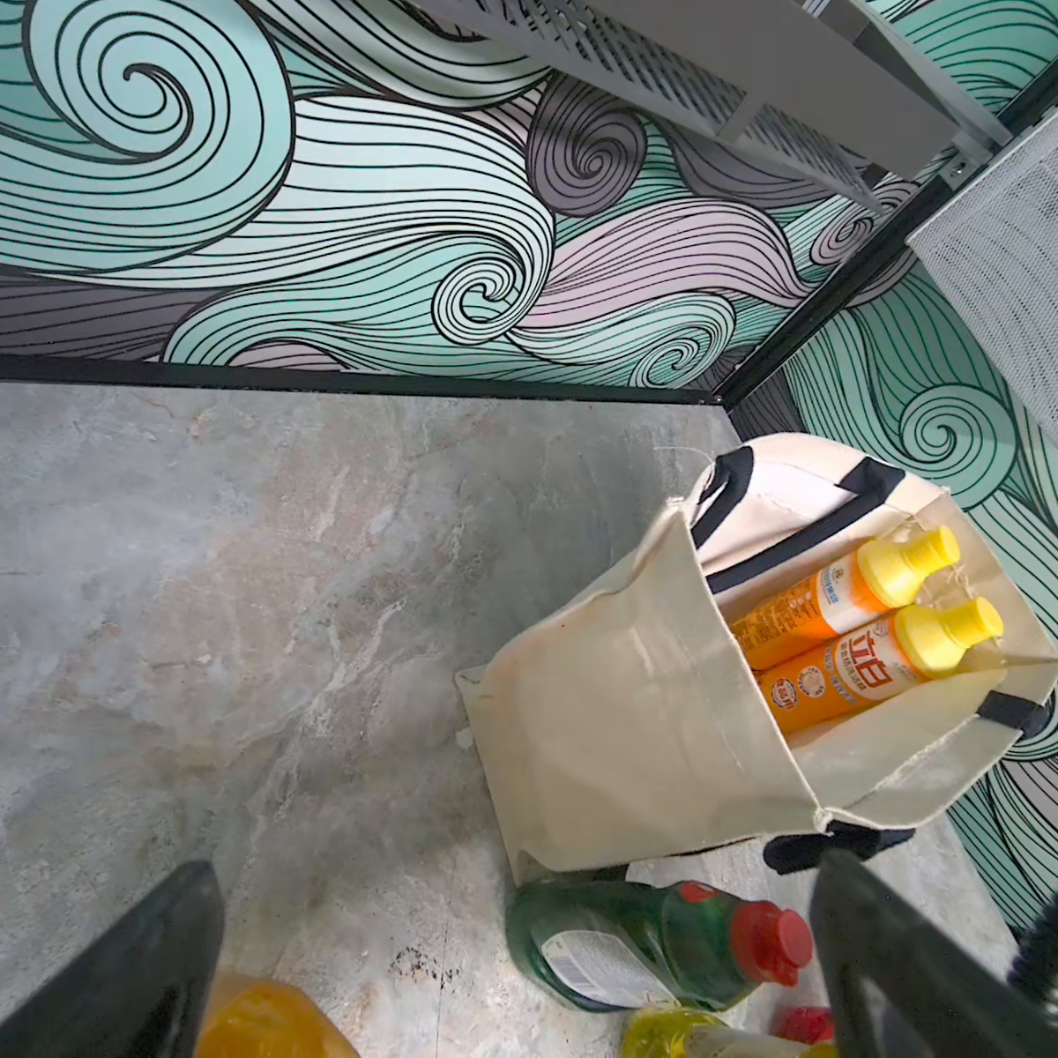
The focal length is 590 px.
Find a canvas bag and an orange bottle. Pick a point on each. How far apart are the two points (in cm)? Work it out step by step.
Canvas bag: at (635, 755), depth ≈ 31.4 cm
Orange bottle: at (875, 578), depth ≈ 47.2 cm
Gap across the image ≈ 23.7 cm
Depth gap = 47.2 - 31.4 = 15.8 cm
Total distance = √(gap across the image² + depth gap²) = √(23.7² + 15.8²) = 28.5 cm
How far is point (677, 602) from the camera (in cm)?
28.4
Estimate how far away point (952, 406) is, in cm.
70.8
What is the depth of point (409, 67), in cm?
38.8
